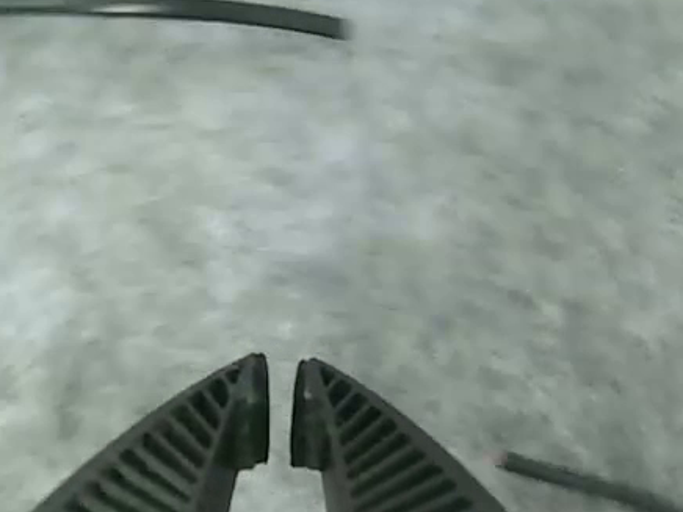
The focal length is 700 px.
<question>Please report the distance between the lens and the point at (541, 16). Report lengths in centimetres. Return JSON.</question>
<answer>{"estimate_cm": 18.9}</answer>
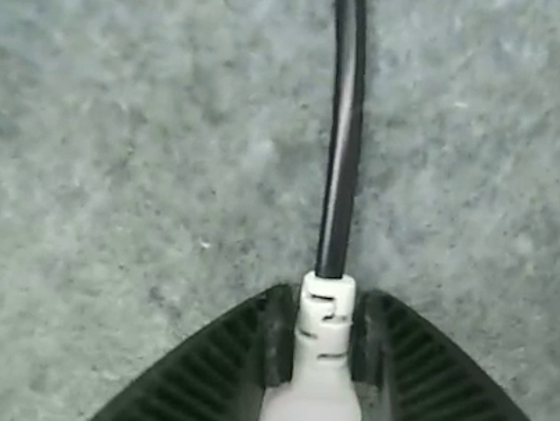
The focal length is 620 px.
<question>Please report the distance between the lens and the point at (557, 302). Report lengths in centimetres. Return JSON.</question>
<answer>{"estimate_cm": 12.1}</answer>
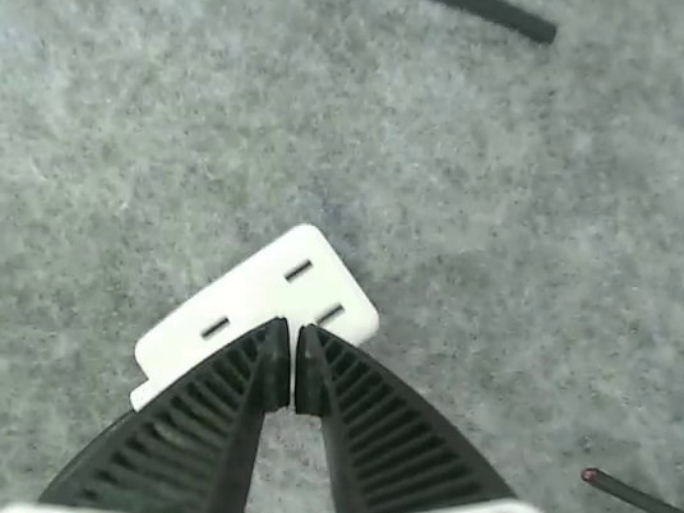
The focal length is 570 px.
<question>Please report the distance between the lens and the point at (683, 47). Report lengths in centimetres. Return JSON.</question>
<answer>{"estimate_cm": 15.0}</answer>
